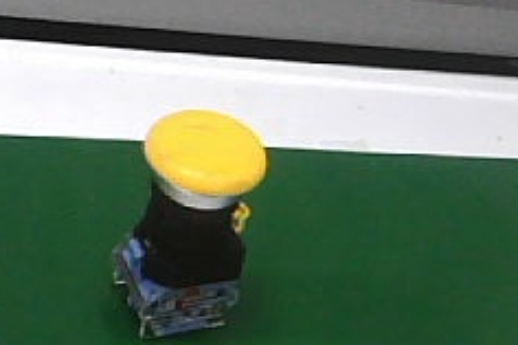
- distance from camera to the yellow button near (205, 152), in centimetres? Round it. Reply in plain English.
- The estimated depth of the yellow button near (205, 152) from the camera is 33 centimetres.
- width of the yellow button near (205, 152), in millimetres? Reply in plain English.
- In reality, the yellow button near (205, 152) is 37 millimetres wide.
